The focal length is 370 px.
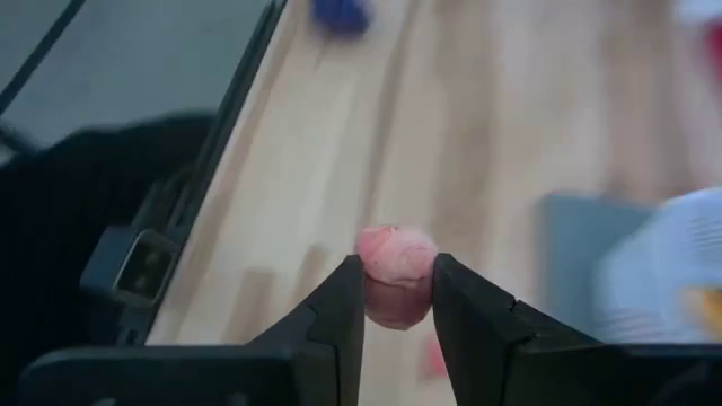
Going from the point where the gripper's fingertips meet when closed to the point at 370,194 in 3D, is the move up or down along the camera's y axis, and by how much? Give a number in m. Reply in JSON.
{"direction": "up", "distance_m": 0.027}

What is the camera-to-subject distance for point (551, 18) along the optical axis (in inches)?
14.36

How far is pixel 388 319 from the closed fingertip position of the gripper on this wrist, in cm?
1.5

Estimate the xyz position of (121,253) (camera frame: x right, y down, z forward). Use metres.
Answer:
(-0.152, 0.030, 0.229)

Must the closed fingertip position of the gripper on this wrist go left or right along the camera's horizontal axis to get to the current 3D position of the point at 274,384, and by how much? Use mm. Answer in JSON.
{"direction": "left", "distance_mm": 19}

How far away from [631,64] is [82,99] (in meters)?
1.796

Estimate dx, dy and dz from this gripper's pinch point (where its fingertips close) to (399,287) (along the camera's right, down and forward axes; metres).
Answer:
(0.000, 0.004, -0.008)

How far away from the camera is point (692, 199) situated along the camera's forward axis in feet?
0.628

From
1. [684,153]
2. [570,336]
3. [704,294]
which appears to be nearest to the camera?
[570,336]

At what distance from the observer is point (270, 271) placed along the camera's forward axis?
27.6cm

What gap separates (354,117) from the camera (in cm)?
32.8

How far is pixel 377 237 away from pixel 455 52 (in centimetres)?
30.2

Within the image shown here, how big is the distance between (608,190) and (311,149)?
0.797 feet

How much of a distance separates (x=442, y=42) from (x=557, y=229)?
210mm

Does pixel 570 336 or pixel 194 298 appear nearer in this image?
pixel 570 336

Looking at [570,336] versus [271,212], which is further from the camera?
[271,212]

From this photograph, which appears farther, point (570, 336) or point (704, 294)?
point (704, 294)

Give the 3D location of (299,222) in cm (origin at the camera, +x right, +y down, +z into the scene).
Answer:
(-5.0, 1.4, 29.1)

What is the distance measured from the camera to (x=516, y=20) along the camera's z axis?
36.6 cm

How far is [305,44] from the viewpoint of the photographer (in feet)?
1.208

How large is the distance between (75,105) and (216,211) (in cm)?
159.5

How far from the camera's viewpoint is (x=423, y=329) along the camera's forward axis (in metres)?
0.253

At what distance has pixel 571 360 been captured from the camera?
45mm

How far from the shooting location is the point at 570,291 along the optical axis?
0.832ft

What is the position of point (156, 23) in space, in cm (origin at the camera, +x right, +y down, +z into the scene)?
(-91.5, -80.8, 160.9)

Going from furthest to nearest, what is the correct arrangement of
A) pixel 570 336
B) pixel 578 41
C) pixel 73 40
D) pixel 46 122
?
pixel 73 40, pixel 46 122, pixel 578 41, pixel 570 336

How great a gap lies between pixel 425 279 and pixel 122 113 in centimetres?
166.8
